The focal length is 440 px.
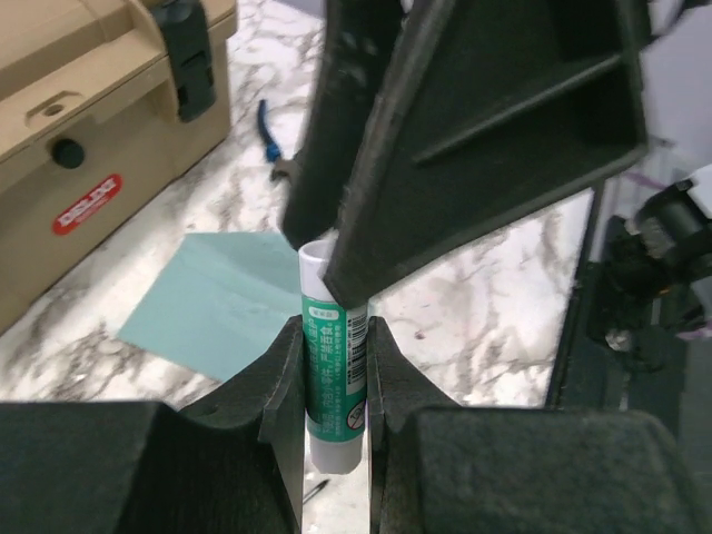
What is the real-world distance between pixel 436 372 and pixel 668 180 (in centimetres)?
49.0

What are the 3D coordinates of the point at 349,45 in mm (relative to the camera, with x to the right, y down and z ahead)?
(-3, -74, 140)

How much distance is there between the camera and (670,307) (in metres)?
0.516

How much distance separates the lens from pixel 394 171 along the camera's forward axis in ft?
0.315

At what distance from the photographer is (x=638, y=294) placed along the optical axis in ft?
1.634

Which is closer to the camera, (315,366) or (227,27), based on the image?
(315,366)

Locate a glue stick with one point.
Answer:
[334, 384]

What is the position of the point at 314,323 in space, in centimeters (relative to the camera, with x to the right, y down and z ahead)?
(-1.2, 1.4, 12.0)

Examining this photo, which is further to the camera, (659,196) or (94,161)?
(659,196)

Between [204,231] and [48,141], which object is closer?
[48,141]

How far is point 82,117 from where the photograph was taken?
32.0 cm

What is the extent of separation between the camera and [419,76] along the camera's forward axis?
0.292 ft

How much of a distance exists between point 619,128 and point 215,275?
16.39 inches

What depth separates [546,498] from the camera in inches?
1.11

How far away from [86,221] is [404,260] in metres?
0.413

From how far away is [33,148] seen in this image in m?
0.299

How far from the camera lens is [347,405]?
0.250ft

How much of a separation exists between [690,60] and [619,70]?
0.676 m
